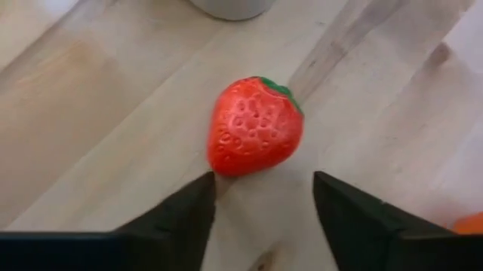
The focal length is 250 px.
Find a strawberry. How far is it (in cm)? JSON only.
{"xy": [257, 117], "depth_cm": 9.6}
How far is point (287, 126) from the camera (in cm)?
9.7
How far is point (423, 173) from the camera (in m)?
0.125
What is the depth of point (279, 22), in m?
0.123
